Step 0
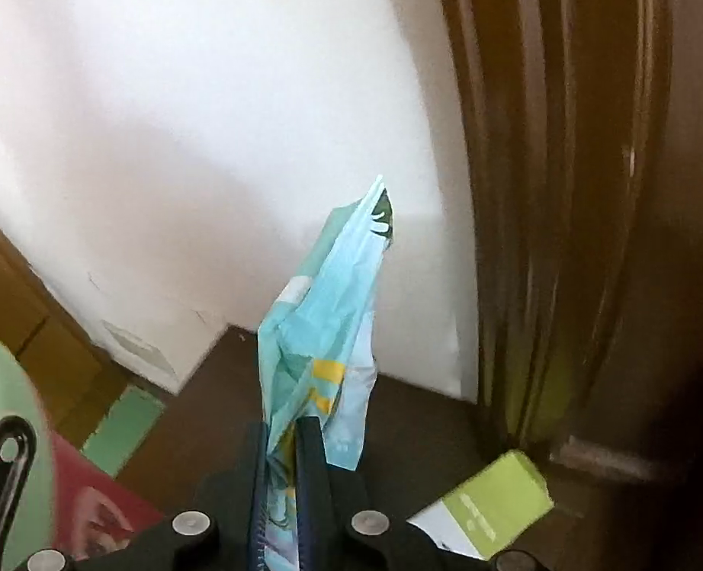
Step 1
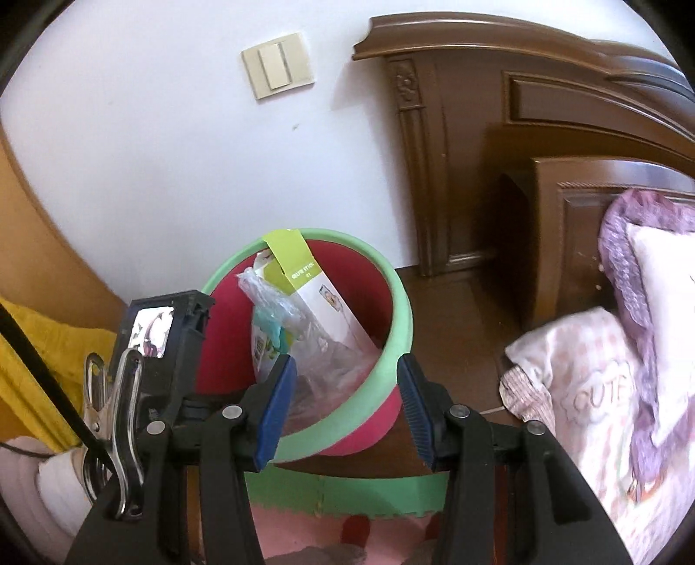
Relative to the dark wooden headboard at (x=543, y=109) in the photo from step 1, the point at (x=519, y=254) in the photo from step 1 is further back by 135mm.
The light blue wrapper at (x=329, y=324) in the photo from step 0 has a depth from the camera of 124mm.
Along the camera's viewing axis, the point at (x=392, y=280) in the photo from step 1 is 229mm out.
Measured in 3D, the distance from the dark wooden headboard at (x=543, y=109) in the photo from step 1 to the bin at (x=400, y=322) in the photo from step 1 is 396mm.
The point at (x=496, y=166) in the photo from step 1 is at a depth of 355mm.
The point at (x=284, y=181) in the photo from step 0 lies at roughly 322mm from the camera.
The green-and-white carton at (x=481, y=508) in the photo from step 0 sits 306mm from the camera.
